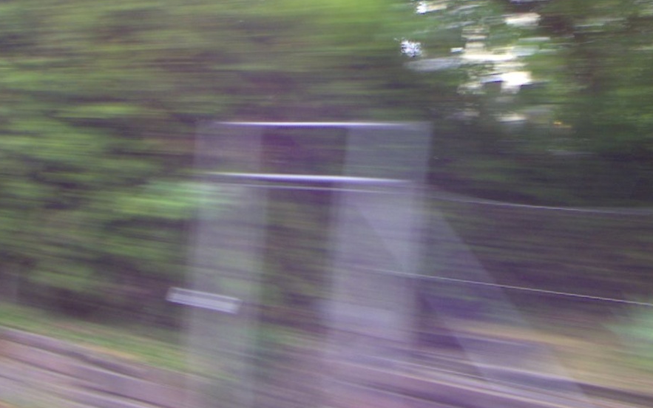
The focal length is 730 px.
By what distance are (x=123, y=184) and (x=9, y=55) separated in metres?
1.37

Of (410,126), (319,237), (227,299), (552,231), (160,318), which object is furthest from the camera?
(552,231)

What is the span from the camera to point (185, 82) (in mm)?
5540

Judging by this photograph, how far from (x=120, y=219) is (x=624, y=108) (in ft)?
20.7

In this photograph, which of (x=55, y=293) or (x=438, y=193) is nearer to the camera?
(x=55, y=293)

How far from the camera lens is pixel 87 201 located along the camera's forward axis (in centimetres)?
570

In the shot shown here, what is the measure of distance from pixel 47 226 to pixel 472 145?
4.99 metres

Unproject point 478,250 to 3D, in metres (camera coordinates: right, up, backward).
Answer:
(1.80, -0.53, -8.60)

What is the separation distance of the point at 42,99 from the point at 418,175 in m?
4.00

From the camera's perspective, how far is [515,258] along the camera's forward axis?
872 cm

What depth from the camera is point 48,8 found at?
18.4 feet

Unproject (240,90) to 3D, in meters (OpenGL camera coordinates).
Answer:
(-0.64, 0.80, -5.47)

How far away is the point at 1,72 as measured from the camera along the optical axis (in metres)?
5.53

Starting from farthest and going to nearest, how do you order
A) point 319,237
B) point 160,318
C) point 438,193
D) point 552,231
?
point 552,231
point 438,193
point 319,237
point 160,318

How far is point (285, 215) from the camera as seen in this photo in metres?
6.26

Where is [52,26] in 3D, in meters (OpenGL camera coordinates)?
(-2.03, 1.26, -5.46)

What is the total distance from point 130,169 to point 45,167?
3.38ft

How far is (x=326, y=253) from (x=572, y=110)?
4607 millimetres

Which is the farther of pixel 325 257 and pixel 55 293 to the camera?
pixel 325 257

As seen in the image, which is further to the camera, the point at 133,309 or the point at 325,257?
the point at 325,257

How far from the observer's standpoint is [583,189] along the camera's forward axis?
9594 millimetres

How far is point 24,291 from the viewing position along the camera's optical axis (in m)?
5.63

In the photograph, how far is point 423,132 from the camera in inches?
306
